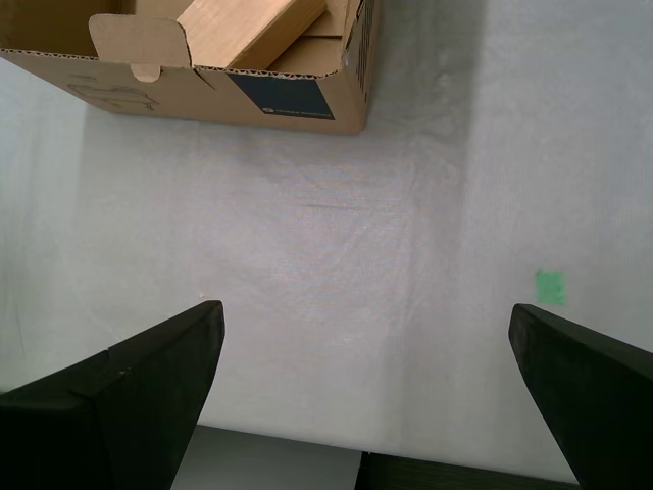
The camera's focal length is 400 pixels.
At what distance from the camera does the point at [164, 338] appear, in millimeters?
80 mm
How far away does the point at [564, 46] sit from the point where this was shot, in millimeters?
271 mm
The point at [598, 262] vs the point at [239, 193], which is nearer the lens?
The point at [598, 262]
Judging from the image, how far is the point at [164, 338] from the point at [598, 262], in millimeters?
280 mm
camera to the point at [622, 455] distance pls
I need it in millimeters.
71 mm
